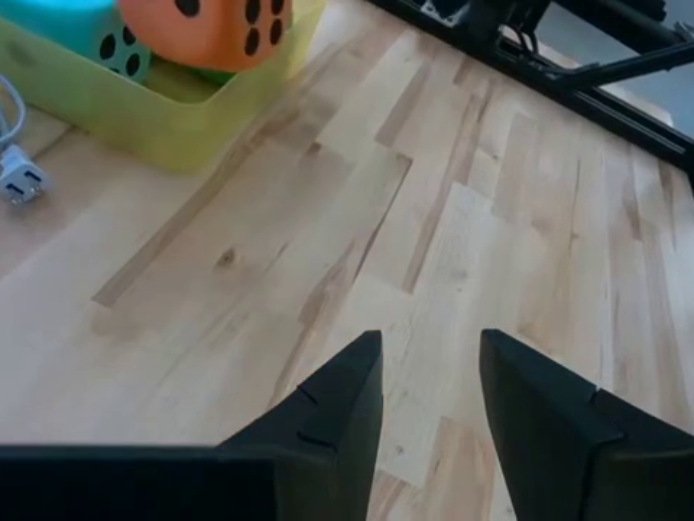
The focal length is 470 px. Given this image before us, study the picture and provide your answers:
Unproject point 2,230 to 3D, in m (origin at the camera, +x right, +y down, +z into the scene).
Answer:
(-0.197, -0.017, 0.288)

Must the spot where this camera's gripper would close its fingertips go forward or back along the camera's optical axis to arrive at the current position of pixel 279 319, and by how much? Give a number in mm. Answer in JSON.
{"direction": "forward", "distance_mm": 194}

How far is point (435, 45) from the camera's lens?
0.612 meters

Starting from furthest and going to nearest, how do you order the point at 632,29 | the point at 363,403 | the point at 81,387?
the point at 632,29 → the point at 81,387 → the point at 363,403

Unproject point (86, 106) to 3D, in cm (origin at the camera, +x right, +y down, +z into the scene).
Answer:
(-17.4, -10.3, 33.1)

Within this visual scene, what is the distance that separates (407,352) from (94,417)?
7.08 inches

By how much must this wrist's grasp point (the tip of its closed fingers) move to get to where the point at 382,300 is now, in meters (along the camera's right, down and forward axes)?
(0.005, 0.008, 0.226)

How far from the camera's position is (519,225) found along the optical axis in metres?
0.433

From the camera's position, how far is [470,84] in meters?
0.576

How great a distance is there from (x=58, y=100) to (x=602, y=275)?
0.463 m

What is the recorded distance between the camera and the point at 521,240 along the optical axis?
420 millimetres

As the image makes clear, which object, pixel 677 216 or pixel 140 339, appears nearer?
pixel 140 339

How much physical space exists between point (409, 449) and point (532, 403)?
0.713 feet

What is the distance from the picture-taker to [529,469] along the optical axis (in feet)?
0.251

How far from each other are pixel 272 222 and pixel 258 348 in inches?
4.02

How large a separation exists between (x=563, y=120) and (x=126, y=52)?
1.666 feet

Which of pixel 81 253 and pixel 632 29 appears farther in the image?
pixel 632 29

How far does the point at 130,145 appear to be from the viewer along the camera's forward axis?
345 mm

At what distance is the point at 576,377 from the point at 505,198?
40.1 cm

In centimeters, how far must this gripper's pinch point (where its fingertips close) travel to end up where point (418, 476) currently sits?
18.9

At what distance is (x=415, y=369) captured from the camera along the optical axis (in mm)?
306

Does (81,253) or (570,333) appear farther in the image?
(570,333)

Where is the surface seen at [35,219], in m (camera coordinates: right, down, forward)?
(-0.185, -0.025, 0.298)

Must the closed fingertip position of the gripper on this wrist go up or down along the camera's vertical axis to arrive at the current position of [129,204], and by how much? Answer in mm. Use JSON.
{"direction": "up", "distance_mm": 57}

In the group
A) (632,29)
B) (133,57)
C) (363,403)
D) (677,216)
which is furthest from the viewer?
(632,29)

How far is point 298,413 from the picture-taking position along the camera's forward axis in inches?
2.60

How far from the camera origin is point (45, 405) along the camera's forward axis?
239 millimetres
